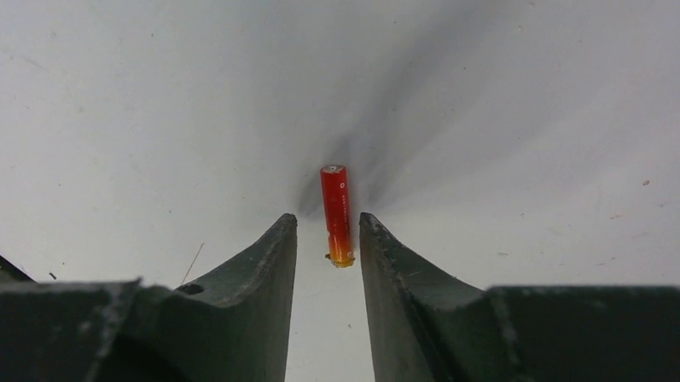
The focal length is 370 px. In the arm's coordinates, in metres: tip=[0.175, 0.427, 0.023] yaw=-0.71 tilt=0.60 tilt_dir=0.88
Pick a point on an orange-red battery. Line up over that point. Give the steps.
Orange-red battery: at (334, 181)
Where the gripper would land: (327, 219)
Error right in the image ~ 0.002 m
Error up in the image ~ 0.018 m
Image right, in the arm's axes = (cos(yaw), sin(yaw)) = (cos(-0.71), sin(-0.71)) = (0.758, -0.652)
Image up, in the arm's axes = (-sin(yaw), cos(yaw)) = (0.652, 0.758)
Move = error right * image right + error up * image up = 0.002 * (0.758, -0.652) + 0.018 * (0.652, 0.758) = (0.013, 0.012) m
New position = tip + move = (0.175, 0.427) + (0.013, 0.012) = (0.188, 0.439) m
Distance to move = sqrt(0.013**2 + 0.012**2) = 0.018 m
Lined up already (within 0.02 m)? 0.018 < 0.02, so yes
